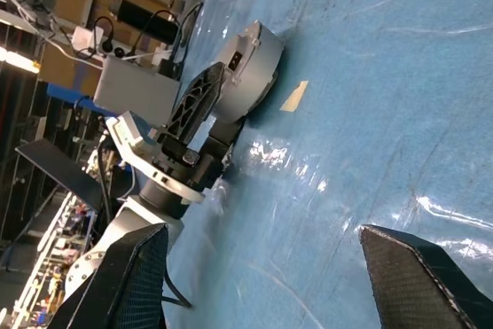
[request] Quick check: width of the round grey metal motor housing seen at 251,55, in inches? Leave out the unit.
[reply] 3.3
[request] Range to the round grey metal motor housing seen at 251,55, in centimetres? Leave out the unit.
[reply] 27.2
